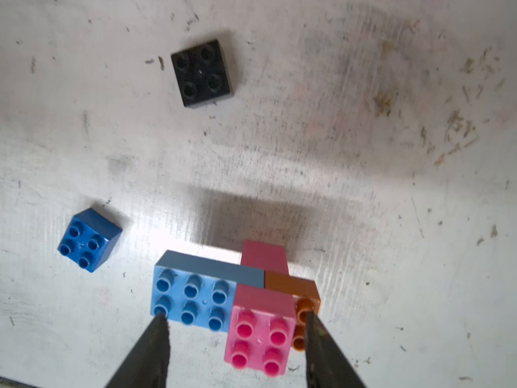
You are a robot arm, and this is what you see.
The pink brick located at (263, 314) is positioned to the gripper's right.
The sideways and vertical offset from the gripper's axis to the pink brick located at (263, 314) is 1.2 cm to the right and 2.0 cm down.
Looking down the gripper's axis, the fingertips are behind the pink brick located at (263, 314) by 2.3 cm.
